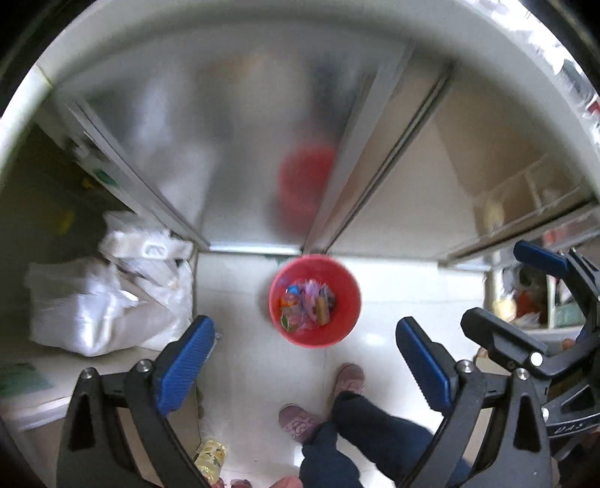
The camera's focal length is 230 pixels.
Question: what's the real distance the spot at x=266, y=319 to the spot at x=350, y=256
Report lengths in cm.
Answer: 36

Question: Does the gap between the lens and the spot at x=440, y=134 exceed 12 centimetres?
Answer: yep

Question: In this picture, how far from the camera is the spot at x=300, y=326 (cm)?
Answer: 68

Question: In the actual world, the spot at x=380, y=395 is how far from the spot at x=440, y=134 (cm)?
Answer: 84

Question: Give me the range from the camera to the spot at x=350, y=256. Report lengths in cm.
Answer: 77

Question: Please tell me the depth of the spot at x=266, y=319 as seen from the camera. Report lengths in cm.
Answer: 73

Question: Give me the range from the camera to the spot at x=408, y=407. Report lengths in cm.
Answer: 69

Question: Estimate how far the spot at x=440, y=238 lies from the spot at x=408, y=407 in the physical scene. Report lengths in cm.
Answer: 68

